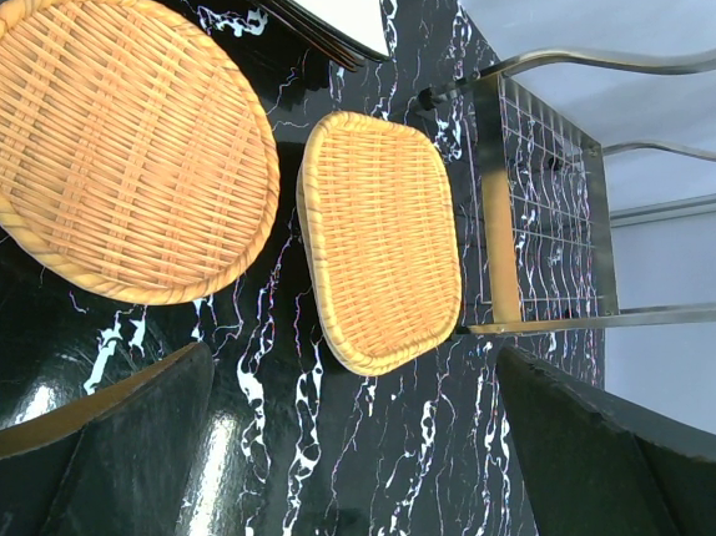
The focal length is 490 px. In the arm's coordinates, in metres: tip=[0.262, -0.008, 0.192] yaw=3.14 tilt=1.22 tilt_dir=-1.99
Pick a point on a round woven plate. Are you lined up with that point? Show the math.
Round woven plate: at (119, 146)
Spot straight below the gripper: (115, 354)
Error right in the image ≈ -0.017 m
Error up in the image ≈ 0.111 m
Image right, in the arm's axes = (cos(yaw), sin(yaw)) = (cos(3.14), sin(3.14)) = (-1.000, 0.002)
Image up, in the arm's axes = (-sin(yaw), cos(yaw)) = (-0.002, -1.000)
Move = error right × image right + error up × image up = -0.017 × (-1.000, 0.002) + 0.111 × (-0.002, -1.000) = (0.017, -0.111) m
New position = tip + move = (0.262, -0.008) + (0.017, -0.111) = (0.279, -0.119) m
Length of the move = √(0.017² + (-0.111)²) = 0.112 m
Lined up (within 0.02 m)? 0.112 ≥ 0.02, so no
